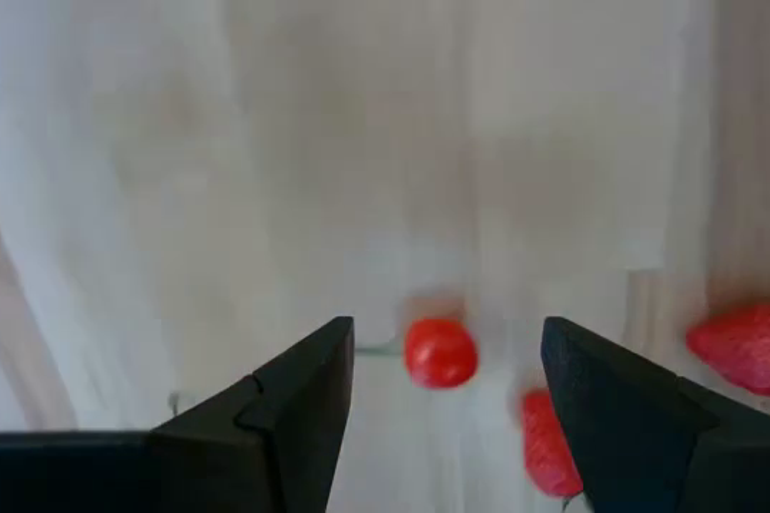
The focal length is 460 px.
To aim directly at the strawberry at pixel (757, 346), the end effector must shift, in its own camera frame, down.
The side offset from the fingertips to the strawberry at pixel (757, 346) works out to 4 inches to the right.
